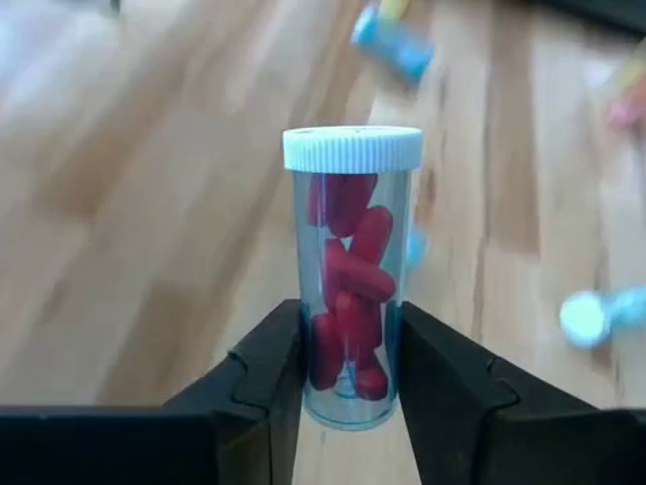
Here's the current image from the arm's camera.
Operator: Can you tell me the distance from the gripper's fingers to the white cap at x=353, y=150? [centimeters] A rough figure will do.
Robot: approximately 5 cm
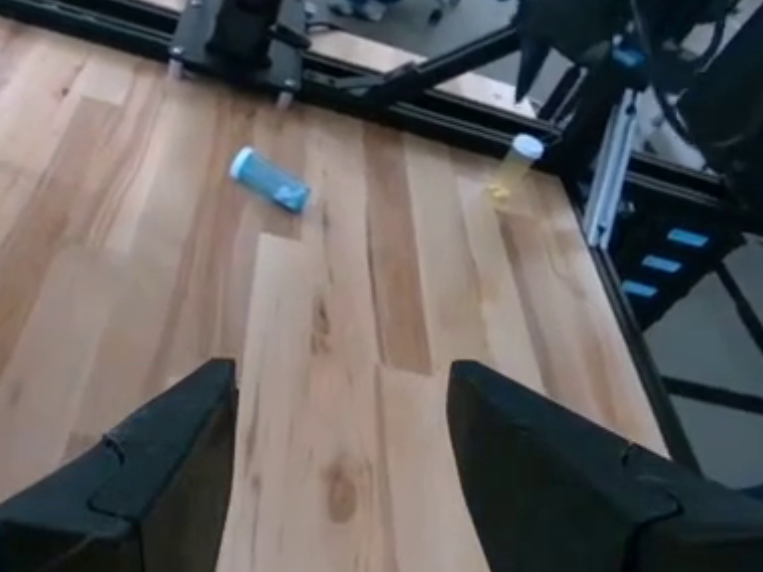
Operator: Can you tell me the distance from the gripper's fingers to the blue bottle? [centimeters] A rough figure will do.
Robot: approximately 42 cm
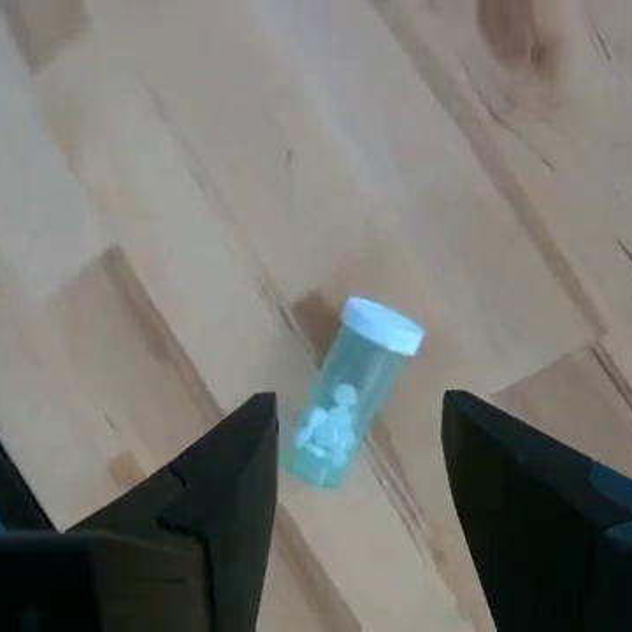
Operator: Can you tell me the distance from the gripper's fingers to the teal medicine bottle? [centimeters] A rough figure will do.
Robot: approximately 9 cm
